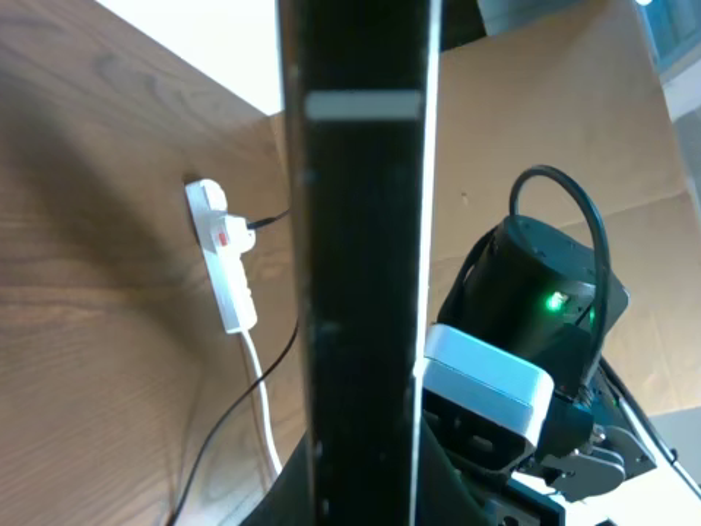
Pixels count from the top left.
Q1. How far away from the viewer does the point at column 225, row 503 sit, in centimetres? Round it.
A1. 53

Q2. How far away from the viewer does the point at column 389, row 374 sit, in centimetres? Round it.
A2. 5

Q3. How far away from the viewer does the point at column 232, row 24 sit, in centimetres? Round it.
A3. 68

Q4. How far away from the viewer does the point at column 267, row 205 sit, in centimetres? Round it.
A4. 92

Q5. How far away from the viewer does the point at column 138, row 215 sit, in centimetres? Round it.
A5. 52

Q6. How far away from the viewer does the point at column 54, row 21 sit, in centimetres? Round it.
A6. 47

